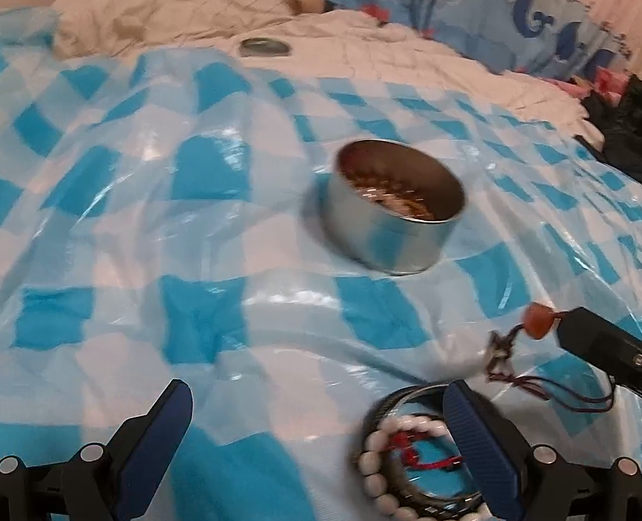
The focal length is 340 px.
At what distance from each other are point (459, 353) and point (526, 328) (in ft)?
0.208

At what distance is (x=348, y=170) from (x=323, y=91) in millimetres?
241

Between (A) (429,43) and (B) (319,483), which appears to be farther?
(A) (429,43)

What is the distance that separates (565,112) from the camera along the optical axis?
73.5cm

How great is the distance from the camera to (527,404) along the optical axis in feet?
0.521

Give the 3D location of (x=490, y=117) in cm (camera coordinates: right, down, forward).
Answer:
(29.6, -25.8, 50.2)

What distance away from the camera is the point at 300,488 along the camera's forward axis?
10.3cm

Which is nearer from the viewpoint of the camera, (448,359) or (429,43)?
(448,359)

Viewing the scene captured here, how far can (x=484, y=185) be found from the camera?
285 millimetres

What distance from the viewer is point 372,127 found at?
13.96 inches

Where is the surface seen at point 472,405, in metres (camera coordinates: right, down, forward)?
(0.046, 0.043, 0.088)

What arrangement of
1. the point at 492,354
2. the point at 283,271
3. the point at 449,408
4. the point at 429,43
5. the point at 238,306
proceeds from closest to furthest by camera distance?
the point at 449,408
the point at 492,354
the point at 238,306
the point at 283,271
the point at 429,43

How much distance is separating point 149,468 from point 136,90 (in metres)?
0.333

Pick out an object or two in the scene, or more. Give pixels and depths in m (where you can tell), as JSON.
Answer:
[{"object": "orange stone", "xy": [539, 320], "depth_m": 0.124}, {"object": "white bead bracelet", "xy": [400, 488]}, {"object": "open round tin", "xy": [392, 221], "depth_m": 0.193}, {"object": "checkered plastic sheet", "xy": [220, 319], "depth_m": 0.171}, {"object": "small lid", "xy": [264, 48], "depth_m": 0.553}]

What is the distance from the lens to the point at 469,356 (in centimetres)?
18.5

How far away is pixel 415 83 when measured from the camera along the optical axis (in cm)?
60.2

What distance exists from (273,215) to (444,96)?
16.93 inches

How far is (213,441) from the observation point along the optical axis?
113 millimetres
